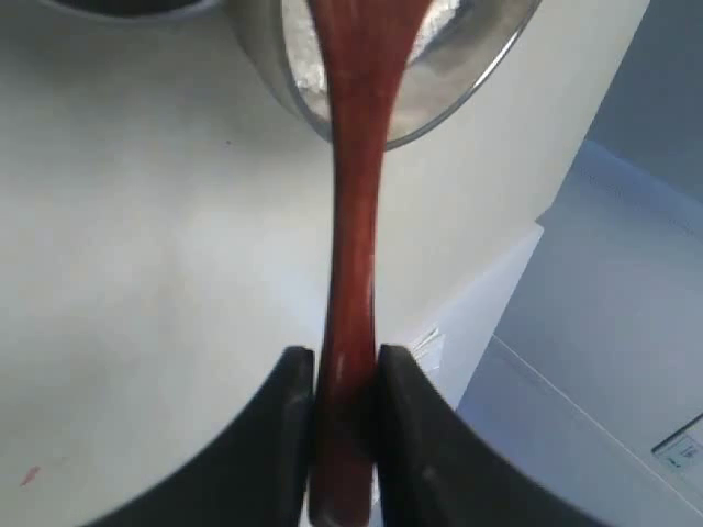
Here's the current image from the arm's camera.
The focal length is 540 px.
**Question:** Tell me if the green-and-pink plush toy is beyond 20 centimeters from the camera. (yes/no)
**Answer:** not in the image

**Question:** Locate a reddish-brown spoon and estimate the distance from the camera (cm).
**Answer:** (x=354, y=220), 9 centimeters

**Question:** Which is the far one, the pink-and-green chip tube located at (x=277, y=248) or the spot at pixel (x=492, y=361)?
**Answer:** not in the image

